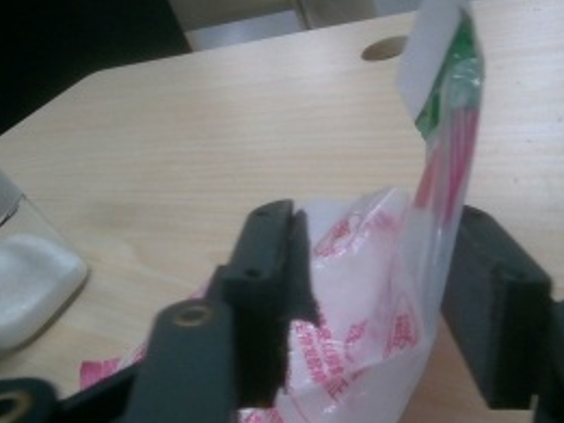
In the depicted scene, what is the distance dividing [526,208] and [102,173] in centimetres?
36.5

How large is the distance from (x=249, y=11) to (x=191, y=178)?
5.767ft

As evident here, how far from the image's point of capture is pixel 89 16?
125.3 cm

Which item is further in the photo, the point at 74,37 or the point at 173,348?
the point at 74,37

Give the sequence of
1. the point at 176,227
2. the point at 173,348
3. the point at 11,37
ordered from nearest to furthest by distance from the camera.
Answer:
the point at 173,348, the point at 176,227, the point at 11,37

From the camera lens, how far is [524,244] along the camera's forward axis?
203 millimetres

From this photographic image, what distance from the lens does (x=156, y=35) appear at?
1.415 meters

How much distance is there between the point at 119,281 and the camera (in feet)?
0.994

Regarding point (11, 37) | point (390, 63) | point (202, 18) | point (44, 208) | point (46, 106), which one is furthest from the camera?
point (202, 18)

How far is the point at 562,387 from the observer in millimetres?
62

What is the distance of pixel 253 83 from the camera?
1.574 feet

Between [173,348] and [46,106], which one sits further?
[46,106]

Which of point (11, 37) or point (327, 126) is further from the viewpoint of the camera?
point (11, 37)

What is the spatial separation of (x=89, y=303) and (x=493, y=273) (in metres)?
0.275

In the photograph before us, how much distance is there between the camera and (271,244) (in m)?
0.083

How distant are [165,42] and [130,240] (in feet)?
4.100

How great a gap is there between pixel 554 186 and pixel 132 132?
40.6cm

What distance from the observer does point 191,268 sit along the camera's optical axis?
285 millimetres

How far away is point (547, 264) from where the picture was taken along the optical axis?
7.50 inches

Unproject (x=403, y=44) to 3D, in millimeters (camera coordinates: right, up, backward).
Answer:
(110, 152, -416)

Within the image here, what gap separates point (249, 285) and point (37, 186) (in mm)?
473

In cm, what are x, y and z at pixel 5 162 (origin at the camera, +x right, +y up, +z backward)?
(-32.2, 5.7, -57.6)

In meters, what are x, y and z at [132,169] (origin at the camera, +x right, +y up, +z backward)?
(-0.130, 0.037, -0.427)
